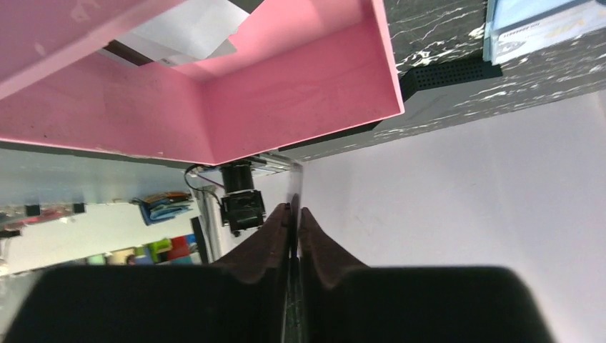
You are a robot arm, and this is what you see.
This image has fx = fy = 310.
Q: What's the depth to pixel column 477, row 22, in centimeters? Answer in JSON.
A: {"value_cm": 25.2}
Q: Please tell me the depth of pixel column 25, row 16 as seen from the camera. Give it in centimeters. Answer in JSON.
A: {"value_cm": 7.0}
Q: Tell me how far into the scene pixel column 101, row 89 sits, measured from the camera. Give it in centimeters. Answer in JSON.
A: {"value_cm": 16.5}
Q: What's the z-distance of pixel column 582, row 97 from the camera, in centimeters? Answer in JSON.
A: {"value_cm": 69.9}
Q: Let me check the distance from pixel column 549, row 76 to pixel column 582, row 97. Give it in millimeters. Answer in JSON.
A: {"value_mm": 360}
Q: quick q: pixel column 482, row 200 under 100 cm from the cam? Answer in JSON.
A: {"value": true}
